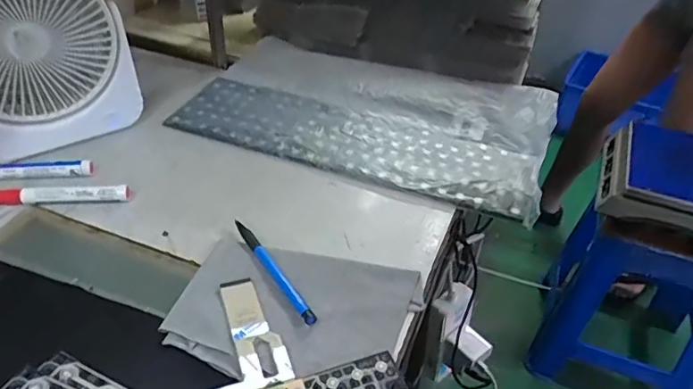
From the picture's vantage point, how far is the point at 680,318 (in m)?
1.663

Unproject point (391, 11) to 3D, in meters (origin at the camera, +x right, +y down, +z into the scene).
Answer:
(0.078, -0.319, 0.909)

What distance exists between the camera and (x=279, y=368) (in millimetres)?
376

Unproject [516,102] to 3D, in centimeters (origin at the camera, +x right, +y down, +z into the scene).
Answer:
(21.5, -11.7, 66.1)

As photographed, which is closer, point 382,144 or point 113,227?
point 113,227

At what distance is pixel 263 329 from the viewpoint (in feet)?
1.315

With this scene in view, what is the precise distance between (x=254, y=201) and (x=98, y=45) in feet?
0.807

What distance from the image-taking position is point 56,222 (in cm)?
50.2

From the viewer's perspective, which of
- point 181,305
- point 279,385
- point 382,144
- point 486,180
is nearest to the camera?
point 279,385

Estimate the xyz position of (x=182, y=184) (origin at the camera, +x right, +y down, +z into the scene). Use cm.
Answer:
(-17.0, -1.1, 54.0)

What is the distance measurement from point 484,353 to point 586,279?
2.206 feet

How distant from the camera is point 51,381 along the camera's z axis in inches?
14.29

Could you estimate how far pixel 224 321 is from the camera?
0.404 m

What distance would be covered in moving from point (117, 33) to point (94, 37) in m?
0.024

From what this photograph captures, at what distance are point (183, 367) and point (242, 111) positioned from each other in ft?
1.167

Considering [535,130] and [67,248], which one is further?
[535,130]

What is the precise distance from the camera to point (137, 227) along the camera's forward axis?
500mm

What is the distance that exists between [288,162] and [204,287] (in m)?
0.193

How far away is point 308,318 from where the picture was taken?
40.8 centimetres

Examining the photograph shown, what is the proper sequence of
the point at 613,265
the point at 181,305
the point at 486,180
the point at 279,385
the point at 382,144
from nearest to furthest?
1. the point at 279,385
2. the point at 181,305
3. the point at 486,180
4. the point at 382,144
5. the point at 613,265

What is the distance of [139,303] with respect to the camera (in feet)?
1.391

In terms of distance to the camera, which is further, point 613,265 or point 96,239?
point 613,265

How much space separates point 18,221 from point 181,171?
0.157 metres
